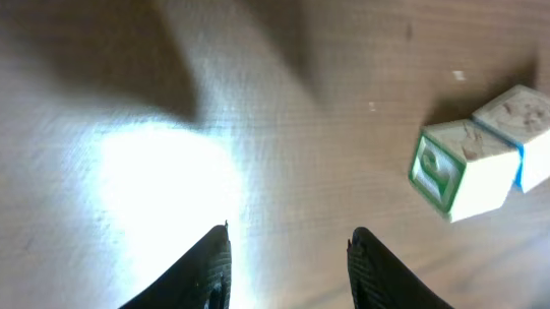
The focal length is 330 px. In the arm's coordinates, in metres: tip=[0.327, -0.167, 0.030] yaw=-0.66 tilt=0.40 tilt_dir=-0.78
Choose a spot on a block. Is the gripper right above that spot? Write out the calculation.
Block: pixel (465, 165)
Spot straight below the gripper: (248, 167)
Error right in the image: about 0.080 m
Error up in the image: about 0.000 m
Image right, in the arm's axes = (cos(yaw), sin(yaw)) = (cos(-0.66), sin(-0.66)) = (0.790, -0.613)
Image up, in the arm's axes = (-sin(yaw), cos(yaw)) = (0.613, 0.790)
Move = error right * image right + error up * image up = 0.080 * (0.790, -0.613) + 0.000 * (0.613, 0.790) = (0.063, -0.049) m
Goal = tip + move = (0.327, -0.167) + (0.063, -0.049) = (0.390, -0.216) m
Distance to move = sqrt(0.063^2 + (-0.049)^2) = 0.080 m
Lined up (within 0.02 m)? 0.080 >= 0.02, so no
